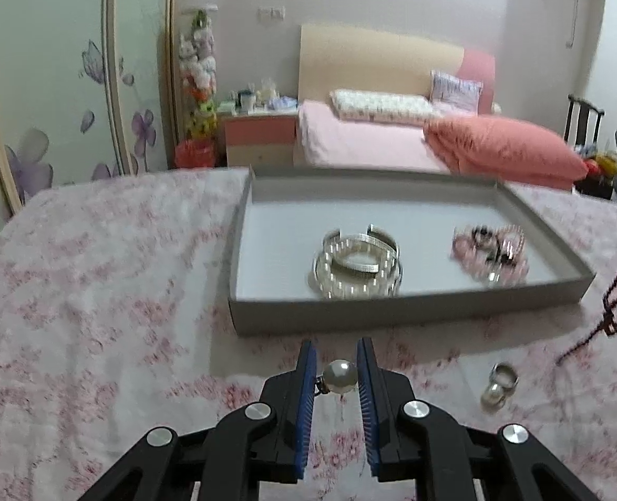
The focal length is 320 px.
[INFO] farther item, the surface at <289, 43> vs the surface at <322, 405>: the surface at <289, 43>
[INFO] closest to lens, the surface at <559, 58> or the surface at <587, 335>: the surface at <587, 335>
[INFO] viewer distance to the surface at <154, 308>: 0.2 m
[INFO] camera-to-surface at <457, 9> distance: 1.7 m
[INFO] the surface at <279, 72> distance to camera: 2.0 m
